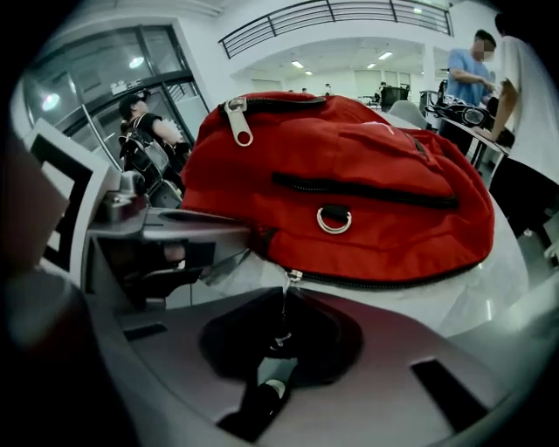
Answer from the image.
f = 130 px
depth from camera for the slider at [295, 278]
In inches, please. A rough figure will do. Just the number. 4
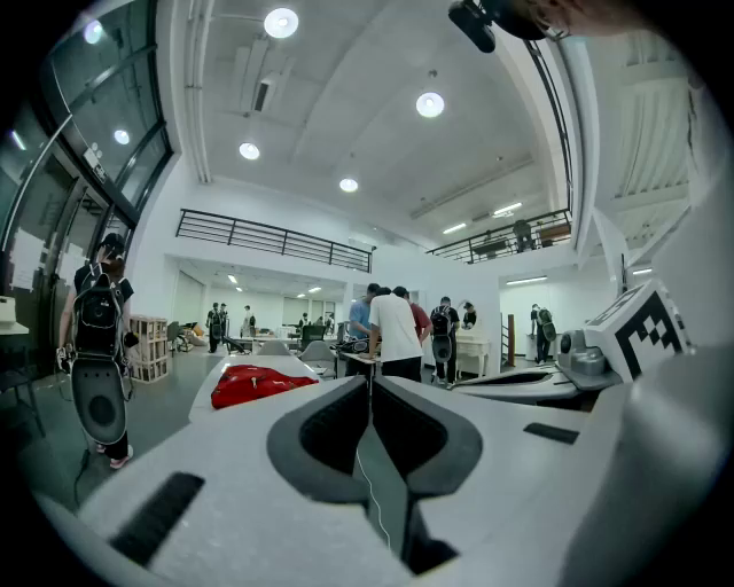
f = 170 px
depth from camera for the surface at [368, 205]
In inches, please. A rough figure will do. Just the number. 220
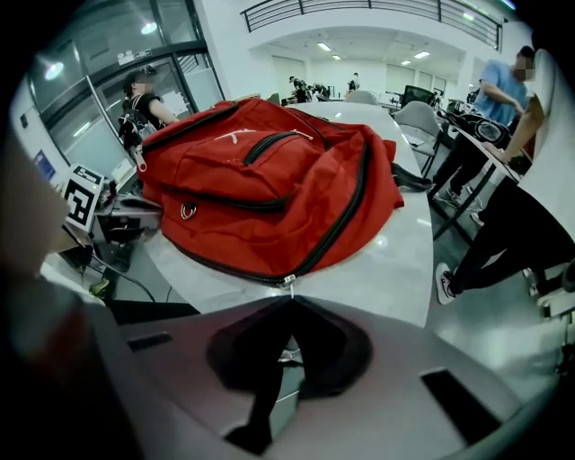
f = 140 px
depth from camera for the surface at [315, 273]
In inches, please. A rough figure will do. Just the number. 5
